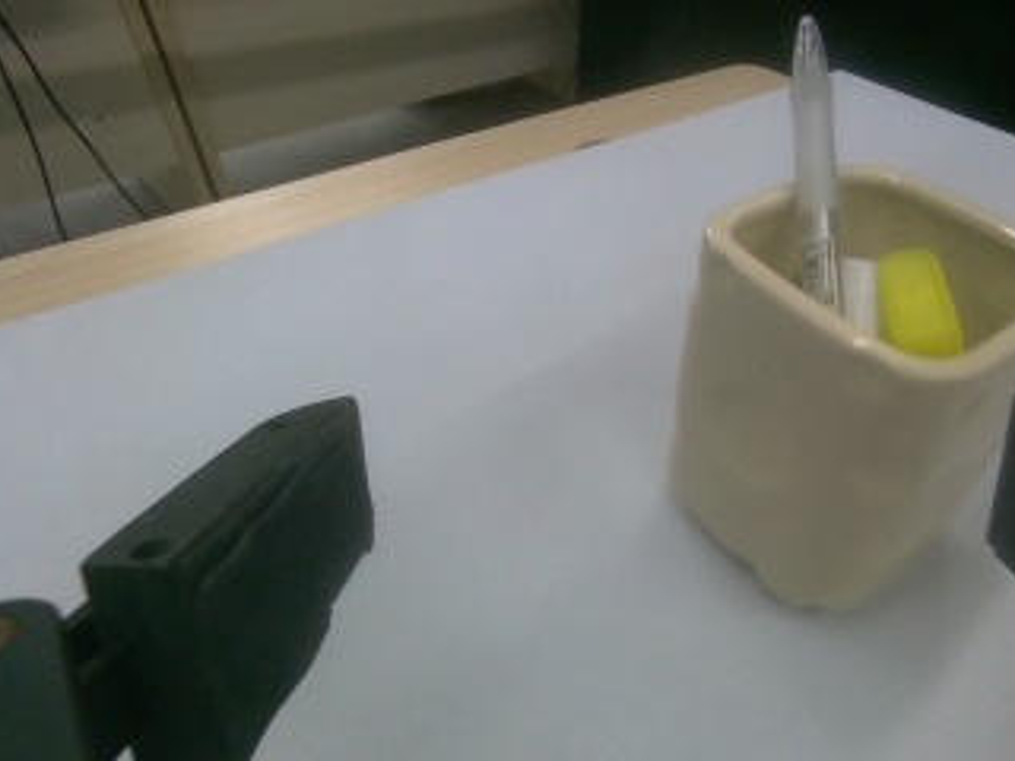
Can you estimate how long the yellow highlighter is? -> 25 millimetres
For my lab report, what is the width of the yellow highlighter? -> 17 millimetres
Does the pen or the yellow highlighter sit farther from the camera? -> the pen
